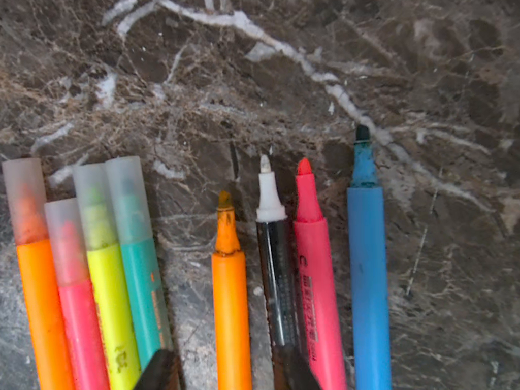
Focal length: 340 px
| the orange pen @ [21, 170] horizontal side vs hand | left |
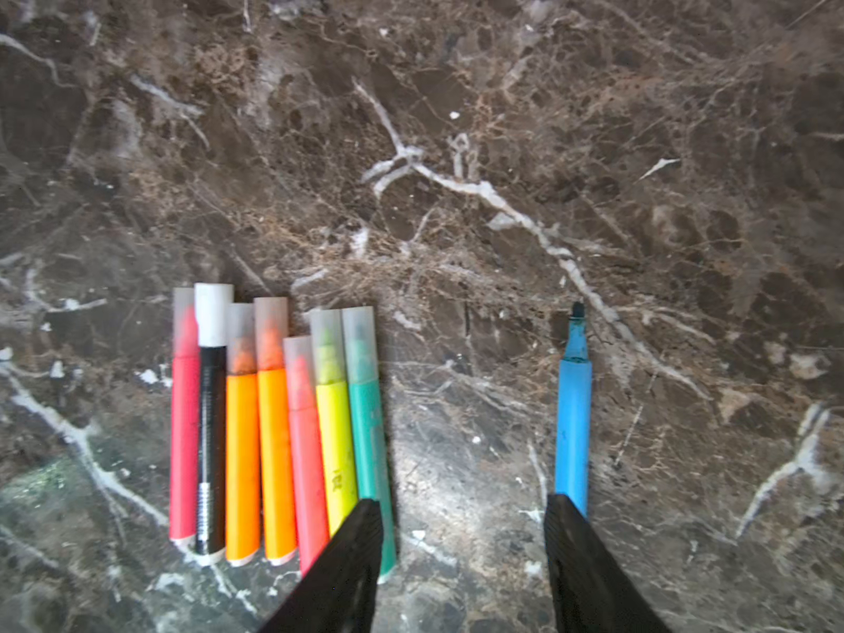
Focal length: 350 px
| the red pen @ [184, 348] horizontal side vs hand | left |
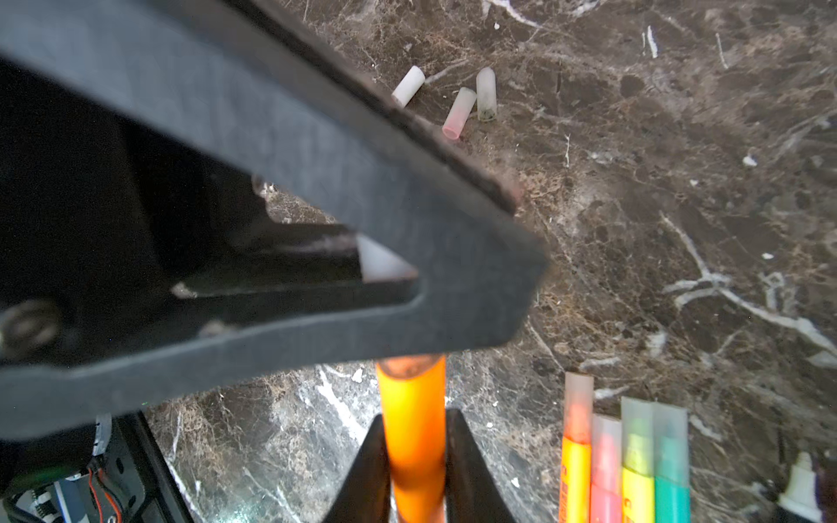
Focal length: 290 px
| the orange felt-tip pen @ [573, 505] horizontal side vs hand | right |
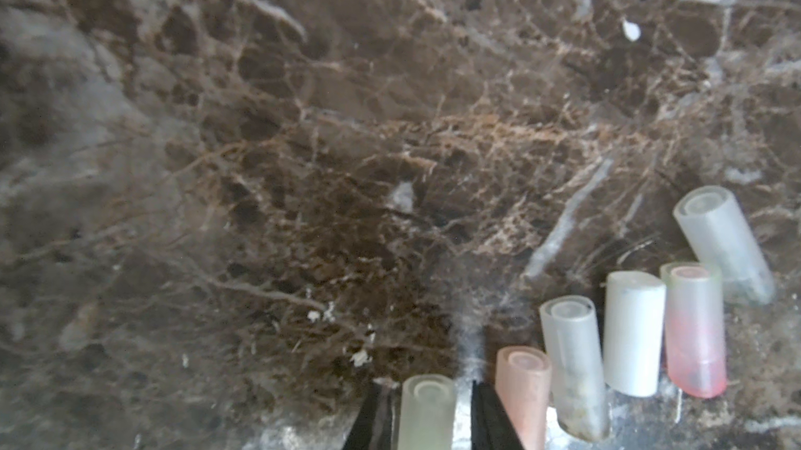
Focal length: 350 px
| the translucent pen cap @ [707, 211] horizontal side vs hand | right |
